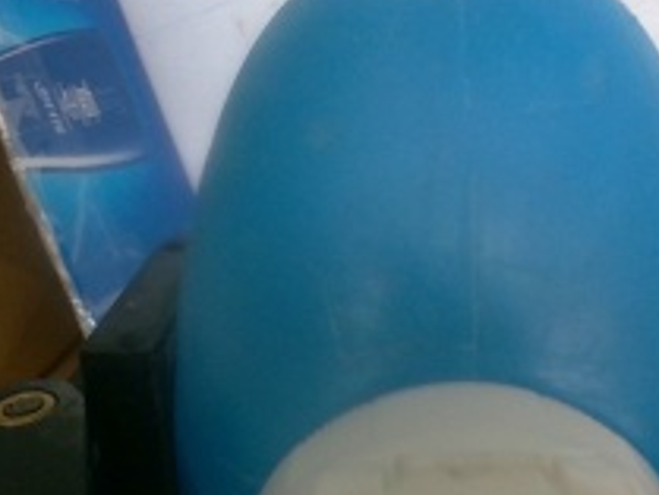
What is the direct line distance between the bottle seen at (461, 212) and pixel (461, 26)? Report lengths in millimeters. Roughly is fine.

approximately 22 mm

What's the distance to the bottle seen at (461, 212) from the camera position? Report lengths in millimeters. Roughly is fine.

approximately 69 mm

Give the depth of pixel (461, 26) relative to the camera. Report lengths in millimeters. Roughly is fine.

approximately 75 mm

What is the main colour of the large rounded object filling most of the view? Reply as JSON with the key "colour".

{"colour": "blue"}

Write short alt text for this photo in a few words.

Close-up of a smooth, rounded plastic object

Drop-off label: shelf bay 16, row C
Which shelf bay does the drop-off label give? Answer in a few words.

Bay 16

Give the depth of pixel (487, 253) relative to the camera. Report lengths in millimeters. Roughly is fine.

approximately 68 mm

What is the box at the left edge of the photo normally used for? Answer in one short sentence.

It is used to hold and protect a product.

